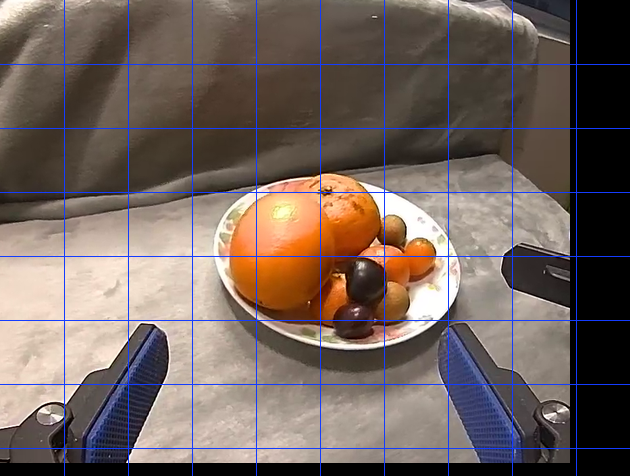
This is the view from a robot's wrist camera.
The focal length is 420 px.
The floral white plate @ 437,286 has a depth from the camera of 0.279 m.
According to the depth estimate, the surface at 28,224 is 0.319 m from the camera.
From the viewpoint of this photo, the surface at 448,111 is 0.445 m away.
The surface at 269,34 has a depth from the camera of 0.318 m.
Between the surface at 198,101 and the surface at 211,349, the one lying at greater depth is the surface at 198,101.
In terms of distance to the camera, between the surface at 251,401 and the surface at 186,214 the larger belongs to the surface at 186,214.
